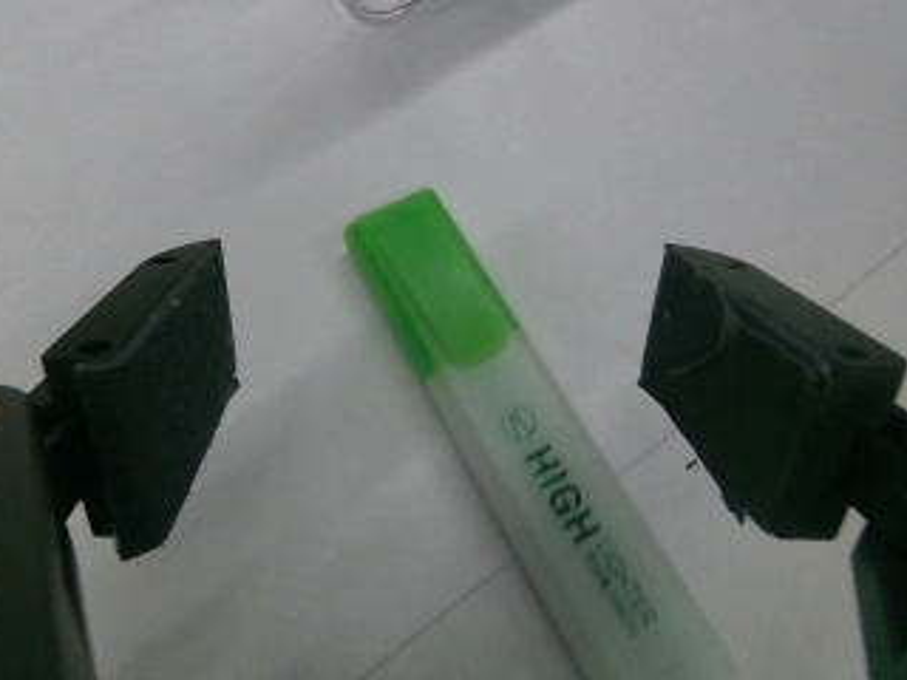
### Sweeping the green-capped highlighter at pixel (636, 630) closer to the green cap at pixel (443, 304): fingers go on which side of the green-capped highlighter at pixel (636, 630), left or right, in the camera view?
right

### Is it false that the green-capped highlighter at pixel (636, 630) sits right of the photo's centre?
no

